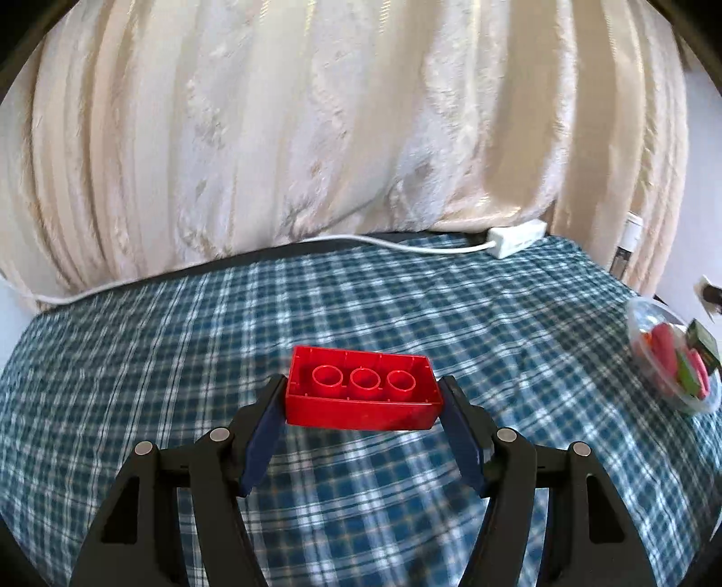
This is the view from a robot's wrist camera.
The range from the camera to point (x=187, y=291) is 332 mm.
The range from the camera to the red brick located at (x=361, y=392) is 108 mm.
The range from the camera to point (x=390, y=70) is 274 mm.
